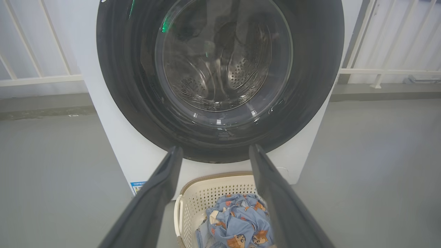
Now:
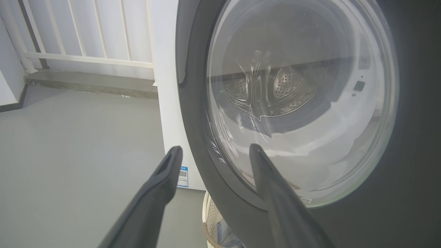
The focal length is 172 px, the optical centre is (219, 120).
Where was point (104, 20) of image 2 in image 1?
[29, 34]
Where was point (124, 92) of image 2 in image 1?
[71, 112]
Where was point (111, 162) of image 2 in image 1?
[67, 193]
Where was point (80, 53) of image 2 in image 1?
[9, 77]
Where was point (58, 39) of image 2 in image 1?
out of view
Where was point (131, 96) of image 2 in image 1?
[81, 114]
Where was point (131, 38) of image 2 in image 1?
[66, 49]
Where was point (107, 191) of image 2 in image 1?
[67, 228]
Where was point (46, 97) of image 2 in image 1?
out of view
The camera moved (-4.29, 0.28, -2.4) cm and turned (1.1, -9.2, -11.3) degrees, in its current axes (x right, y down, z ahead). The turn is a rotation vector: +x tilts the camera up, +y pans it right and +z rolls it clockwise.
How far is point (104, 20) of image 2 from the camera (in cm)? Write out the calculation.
Match in image 1: (29, 34)
Lens distortion: too large to triangulate
Depth ≈ 99.8 cm
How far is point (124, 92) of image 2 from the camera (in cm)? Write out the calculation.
Match in image 1: (71, 112)
Lens distortion: small
With the camera's turn undone = (71, 112) rotated by (-1.1, 9.2, 11.3) degrees = (117, 93)
Disparity in x = 117 - 124 = -7 px, too small to triangulate
Depth ≈ 113.2 cm
